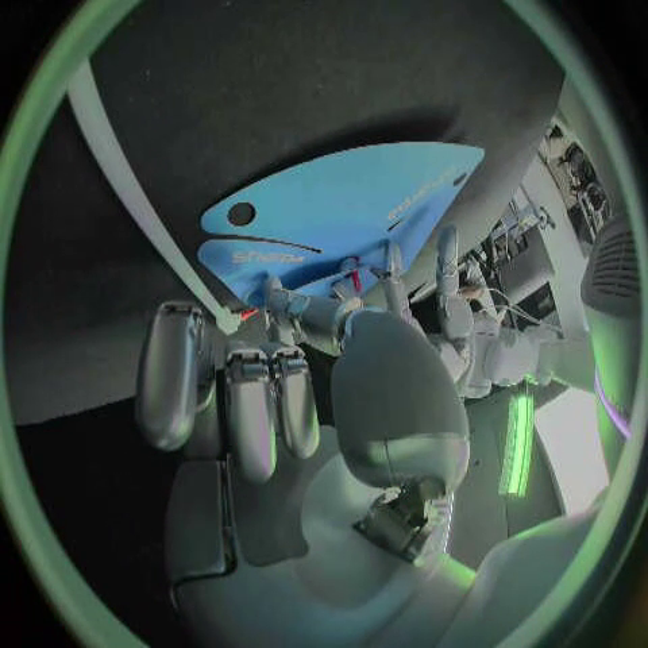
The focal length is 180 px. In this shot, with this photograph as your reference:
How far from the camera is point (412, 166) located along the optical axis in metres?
0.10

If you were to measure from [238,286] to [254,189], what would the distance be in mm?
73

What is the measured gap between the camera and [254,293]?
15.3cm

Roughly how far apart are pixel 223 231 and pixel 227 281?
0.04 meters

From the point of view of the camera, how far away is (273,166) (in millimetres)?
70

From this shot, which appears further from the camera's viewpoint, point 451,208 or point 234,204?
point 451,208

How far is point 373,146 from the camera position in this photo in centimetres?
7.8

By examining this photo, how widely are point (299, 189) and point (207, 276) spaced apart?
0.239 ft

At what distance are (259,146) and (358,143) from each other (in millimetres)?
50

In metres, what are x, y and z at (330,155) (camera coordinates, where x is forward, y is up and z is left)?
(0.076, 0.067, -0.005)

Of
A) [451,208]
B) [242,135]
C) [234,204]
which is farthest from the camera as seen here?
[451,208]

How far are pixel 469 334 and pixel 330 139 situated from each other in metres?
0.20

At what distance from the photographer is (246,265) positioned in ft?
0.39

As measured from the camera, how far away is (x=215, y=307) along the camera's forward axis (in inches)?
5.34

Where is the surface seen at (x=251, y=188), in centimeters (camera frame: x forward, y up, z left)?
(7.3, 5.1, 3.2)

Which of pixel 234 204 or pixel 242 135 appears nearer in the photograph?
pixel 242 135

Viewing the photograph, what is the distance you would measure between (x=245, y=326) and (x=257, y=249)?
0.12 meters

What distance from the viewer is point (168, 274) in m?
0.08

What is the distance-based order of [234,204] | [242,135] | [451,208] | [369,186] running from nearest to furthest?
[242,135] < [234,204] < [369,186] < [451,208]

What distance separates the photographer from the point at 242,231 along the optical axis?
93 millimetres

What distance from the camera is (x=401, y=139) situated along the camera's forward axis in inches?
3.12

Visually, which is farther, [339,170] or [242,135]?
[339,170]

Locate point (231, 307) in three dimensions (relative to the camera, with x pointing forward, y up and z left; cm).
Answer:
(15.3, 1.2, 7.9)
